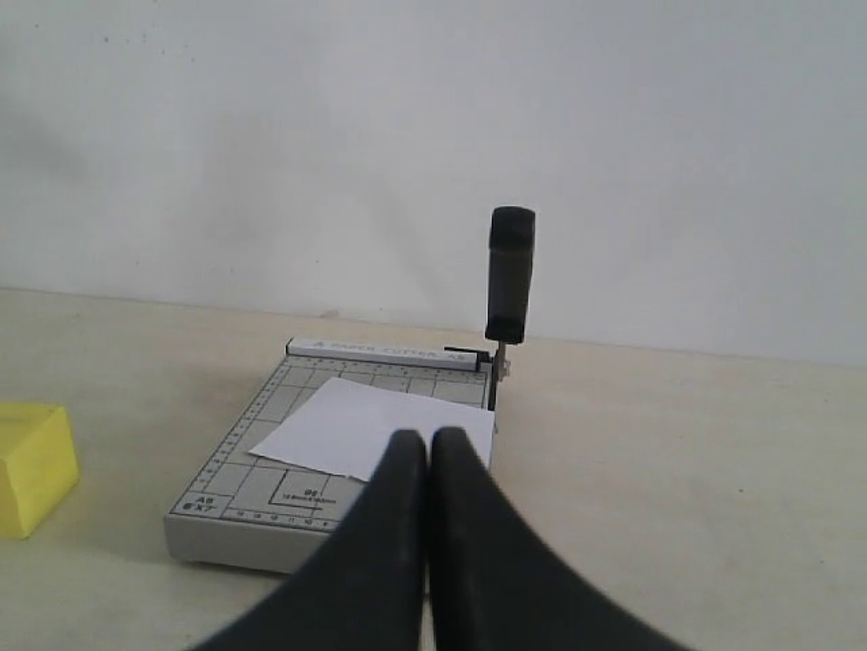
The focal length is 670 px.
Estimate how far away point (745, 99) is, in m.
0.59
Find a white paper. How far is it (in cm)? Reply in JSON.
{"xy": [339, 433], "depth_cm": 46.8}
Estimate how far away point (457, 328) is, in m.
0.72
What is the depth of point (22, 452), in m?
0.41
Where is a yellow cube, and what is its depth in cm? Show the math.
Position in the image: (37, 450)
Endpoints: (39, 403), (39, 525)
Size in pixels = 525 - 403 = 122 px
Physical size: about 7.8 cm
Depth = focal length * physical size / size in pixels = 670 * 7.8 / 122 = 42.8 cm
